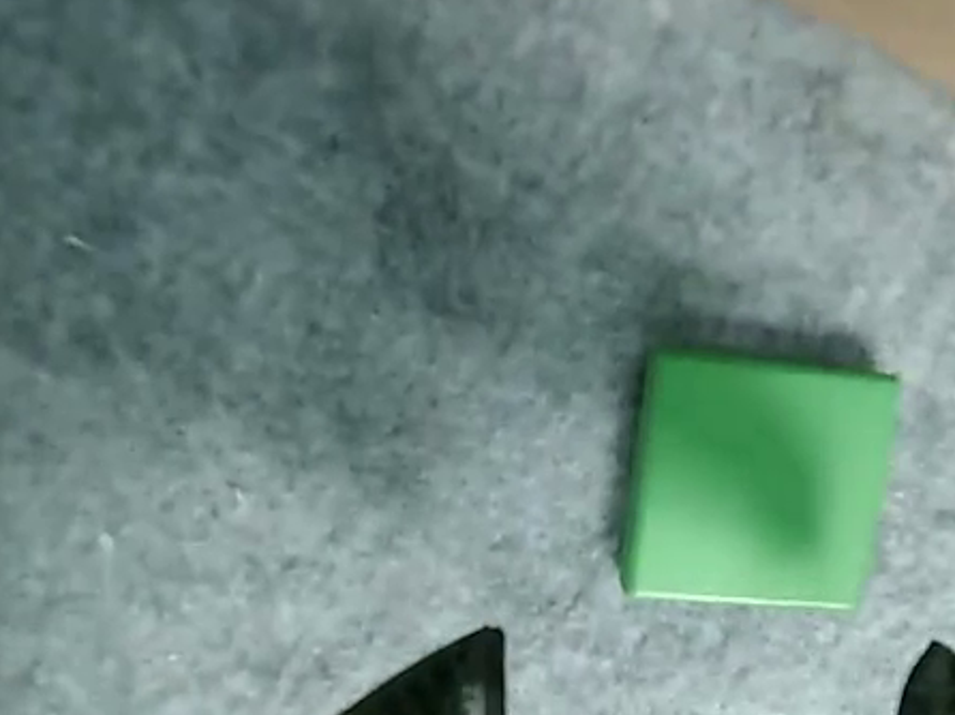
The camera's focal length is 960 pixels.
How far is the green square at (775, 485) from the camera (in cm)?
14.5
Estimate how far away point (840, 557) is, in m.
0.146
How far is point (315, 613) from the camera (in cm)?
14.4
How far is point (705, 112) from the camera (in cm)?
14.7
